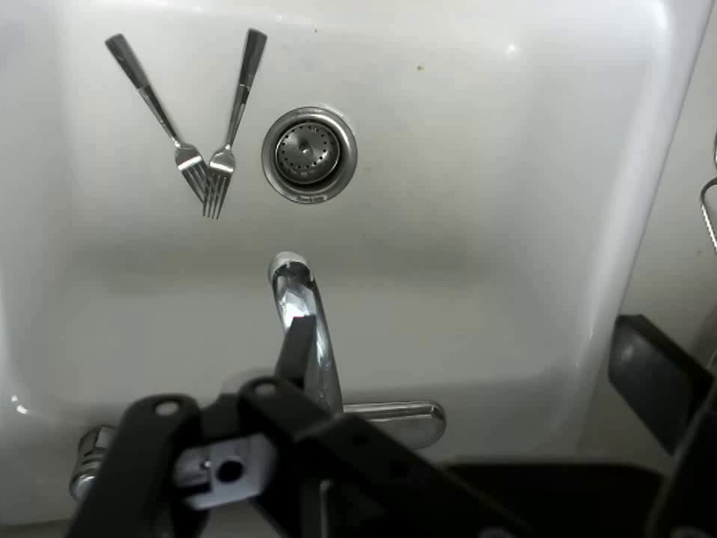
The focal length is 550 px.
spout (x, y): (x=295, y=292)
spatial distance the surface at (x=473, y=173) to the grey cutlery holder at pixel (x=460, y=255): no grey cutlery holder in view
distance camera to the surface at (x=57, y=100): 53.0 centimetres
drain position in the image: (x=309, y=153)
